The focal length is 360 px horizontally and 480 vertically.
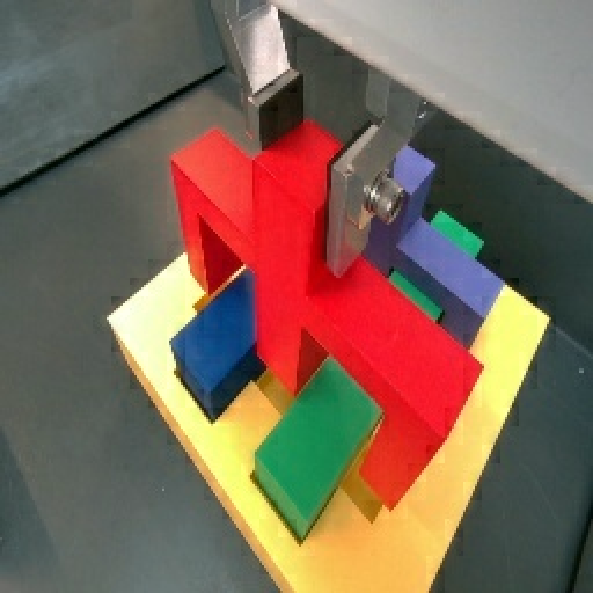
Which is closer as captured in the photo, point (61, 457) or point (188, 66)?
point (61, 457)

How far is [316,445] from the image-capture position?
7.40 inches

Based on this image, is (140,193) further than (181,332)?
Yes

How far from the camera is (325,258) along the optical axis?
0.463 feet

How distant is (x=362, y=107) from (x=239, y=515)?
1.081 feet

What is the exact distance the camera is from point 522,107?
61 millimetres

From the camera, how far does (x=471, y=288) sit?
0.223 meters

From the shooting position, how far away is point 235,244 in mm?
173

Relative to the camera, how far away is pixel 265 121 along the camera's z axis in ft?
0.427

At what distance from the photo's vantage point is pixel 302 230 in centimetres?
12.9

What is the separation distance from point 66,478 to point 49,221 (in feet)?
0.690

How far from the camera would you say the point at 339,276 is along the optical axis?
138mm

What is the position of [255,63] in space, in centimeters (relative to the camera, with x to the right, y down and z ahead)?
(-1.2, -6.1, 12.5)

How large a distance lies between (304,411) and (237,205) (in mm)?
90

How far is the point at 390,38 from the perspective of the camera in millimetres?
72

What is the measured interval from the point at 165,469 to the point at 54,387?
0.351ft

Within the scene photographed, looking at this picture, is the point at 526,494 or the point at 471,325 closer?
the point at 471,325

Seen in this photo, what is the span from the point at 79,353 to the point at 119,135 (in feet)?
0.760

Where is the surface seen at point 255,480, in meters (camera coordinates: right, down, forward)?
(-0.020, 0.081, 0.210)

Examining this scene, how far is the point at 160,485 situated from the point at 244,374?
0.094 meters

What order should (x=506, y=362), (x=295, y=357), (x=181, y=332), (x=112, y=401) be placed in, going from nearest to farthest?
(x=295, y=357), (x=181, y=332), (x=506, y=362), (x=112, y=401)

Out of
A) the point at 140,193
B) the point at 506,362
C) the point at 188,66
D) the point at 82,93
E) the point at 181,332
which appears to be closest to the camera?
the point at 181,332

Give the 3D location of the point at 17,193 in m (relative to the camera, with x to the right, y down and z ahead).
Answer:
(-0.291, -0.082, 0.382)
